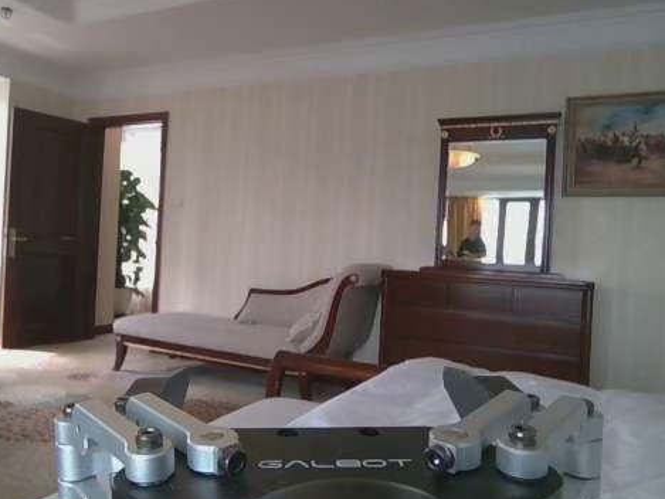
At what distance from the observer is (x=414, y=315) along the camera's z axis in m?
3.345

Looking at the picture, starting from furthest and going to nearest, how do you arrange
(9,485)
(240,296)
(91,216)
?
1. (91,216)
2. (240,296)
3. (9,485)

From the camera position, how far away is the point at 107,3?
359.5 cm

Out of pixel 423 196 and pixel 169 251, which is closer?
pixel 423 196

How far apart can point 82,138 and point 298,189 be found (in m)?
2.154

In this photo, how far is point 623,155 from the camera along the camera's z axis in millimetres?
3371

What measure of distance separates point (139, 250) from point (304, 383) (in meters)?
2.737

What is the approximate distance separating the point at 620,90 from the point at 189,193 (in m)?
3.081

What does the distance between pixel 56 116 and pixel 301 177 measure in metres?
2.247

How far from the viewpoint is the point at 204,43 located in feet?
13.378

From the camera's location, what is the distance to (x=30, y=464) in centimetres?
220.7

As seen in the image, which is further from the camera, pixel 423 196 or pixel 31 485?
pixel 423 196

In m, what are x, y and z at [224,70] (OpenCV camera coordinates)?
(-0.860, -1.427, 4.393)

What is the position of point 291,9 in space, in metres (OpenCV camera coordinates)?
(-0.260, -1.497, 3.470)

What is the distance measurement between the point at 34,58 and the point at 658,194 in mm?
4652

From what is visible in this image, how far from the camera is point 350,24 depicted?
12.051 ft

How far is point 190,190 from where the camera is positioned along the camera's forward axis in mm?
4480

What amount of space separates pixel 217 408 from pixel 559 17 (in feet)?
10.147

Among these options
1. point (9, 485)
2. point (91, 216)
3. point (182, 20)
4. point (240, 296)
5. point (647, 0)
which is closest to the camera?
point (9, 485)

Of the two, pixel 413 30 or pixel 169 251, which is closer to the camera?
pixel 413 30

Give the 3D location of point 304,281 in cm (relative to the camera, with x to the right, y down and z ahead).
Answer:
(-21.4, 23.4, 410.3)

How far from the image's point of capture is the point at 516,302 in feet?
10.298

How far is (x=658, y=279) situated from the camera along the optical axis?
3.300 meters
